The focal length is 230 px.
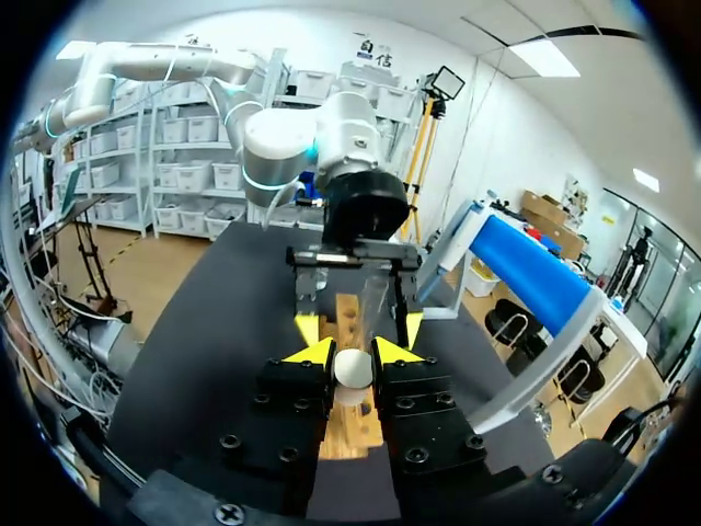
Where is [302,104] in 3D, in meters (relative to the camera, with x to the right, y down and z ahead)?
(-0.440, -1.271, 1.603)

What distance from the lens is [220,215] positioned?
1.812 metres

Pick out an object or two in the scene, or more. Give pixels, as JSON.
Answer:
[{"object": "small white stopper", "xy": [353, 368]}]

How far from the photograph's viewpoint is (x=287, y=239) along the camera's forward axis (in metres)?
0.692

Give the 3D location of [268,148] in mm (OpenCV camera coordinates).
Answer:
(-114, -142, 266)

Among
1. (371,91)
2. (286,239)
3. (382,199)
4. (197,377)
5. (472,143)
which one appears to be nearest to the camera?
(382,199)

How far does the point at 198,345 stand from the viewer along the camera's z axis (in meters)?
0.297

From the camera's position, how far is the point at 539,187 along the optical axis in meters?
2.602

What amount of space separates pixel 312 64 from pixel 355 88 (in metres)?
0.751

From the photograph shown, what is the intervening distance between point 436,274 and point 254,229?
0.589 meters

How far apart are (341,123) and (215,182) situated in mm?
2009

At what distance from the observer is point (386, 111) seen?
1.572 m

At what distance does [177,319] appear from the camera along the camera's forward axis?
1.059 ft

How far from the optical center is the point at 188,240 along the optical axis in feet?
6.164

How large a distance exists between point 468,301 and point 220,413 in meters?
2.182

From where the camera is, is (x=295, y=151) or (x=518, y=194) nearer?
(x=295, y=151)

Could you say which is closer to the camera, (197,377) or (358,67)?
(197,377)

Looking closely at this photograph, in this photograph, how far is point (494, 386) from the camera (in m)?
0.328
